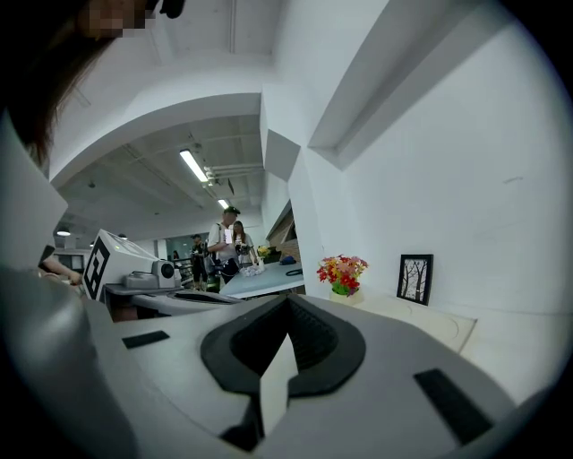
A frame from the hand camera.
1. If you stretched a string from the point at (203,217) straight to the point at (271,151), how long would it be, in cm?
535.9 cm
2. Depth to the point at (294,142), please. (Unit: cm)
62.7 cm
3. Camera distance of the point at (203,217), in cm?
495.5 cm
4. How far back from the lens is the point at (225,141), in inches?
91.5 in
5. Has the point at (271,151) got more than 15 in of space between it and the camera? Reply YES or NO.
YES
